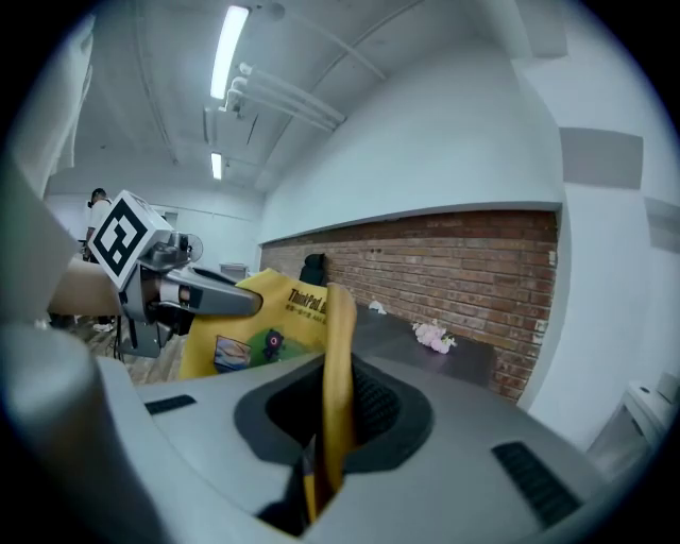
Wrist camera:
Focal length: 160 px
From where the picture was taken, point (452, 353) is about 2 ft away.
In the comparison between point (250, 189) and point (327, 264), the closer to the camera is point (327, 264).
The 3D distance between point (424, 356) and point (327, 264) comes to 4 ft.
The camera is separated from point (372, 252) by 4 ft.
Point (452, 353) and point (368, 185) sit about 4 ft from each other.
